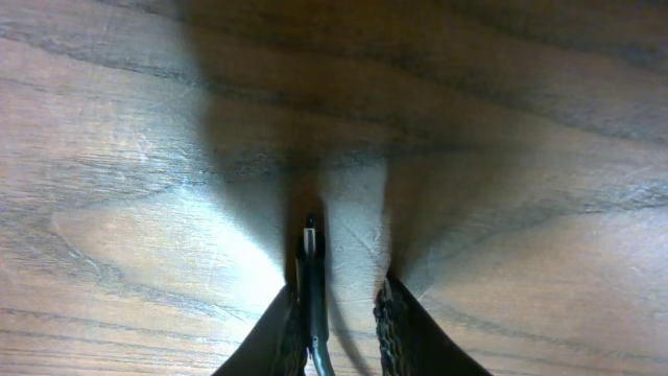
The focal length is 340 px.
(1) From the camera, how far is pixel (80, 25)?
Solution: 6 centimeters
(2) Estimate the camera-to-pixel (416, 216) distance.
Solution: 8 centimeters
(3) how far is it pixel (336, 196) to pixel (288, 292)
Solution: 3 centimeters
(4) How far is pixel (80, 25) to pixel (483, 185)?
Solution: 8 centimeters
